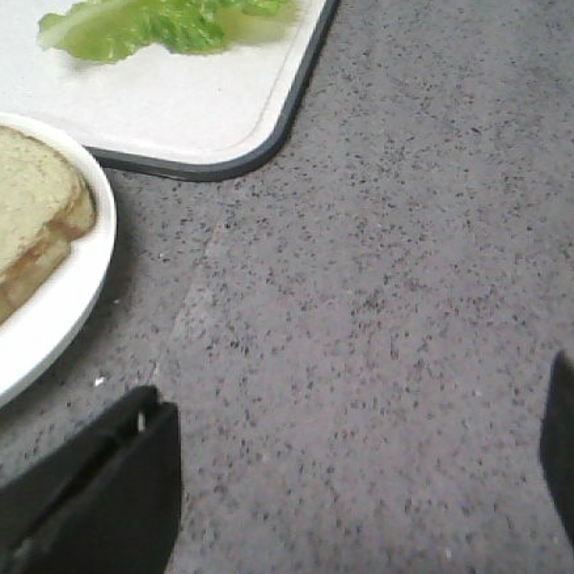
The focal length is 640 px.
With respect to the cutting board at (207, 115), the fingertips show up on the right side of the frame.
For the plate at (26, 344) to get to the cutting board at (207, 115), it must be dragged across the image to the right.
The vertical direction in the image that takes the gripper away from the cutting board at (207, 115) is down.
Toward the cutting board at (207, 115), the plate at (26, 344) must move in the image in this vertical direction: up.
